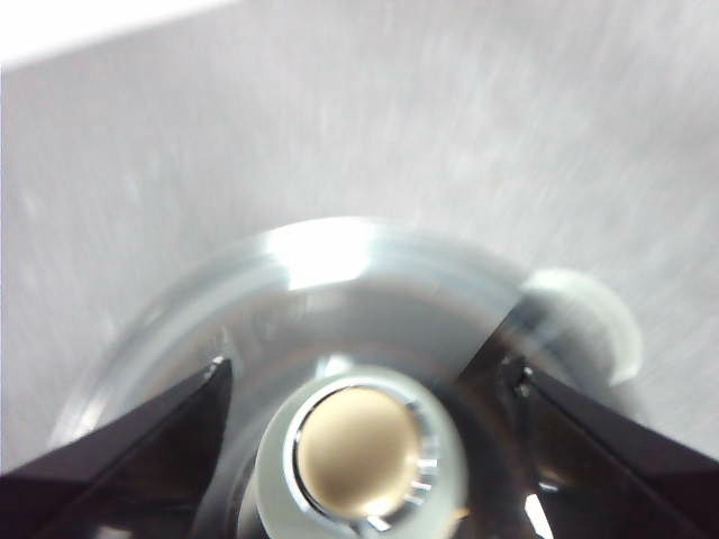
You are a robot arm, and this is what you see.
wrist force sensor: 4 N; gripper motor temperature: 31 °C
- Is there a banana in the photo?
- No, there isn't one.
- Of the two, the surface at (693,505) and the surface at (223,430), which is closest to the camera? Reply in plain English.
- The surface at (693,505).
- please estimate depth for the knob near (360,450)
I need it in cm. Reply in plain English.
- 16.3 centimeters, roughly.
- What is the distance between the camera and the surface at (672,263) in cm? Reply in plain English.
- 42.6 centimeters, roughly.
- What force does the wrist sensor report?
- The wrist force sensor reports 4 N.
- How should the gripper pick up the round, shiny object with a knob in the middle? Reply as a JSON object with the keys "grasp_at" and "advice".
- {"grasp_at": "the knob", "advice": "Close the fingers on both sides of the knob, then lift slowly and keep it level."}
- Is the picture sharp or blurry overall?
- The picture is rather blurry overall, especially in the background.
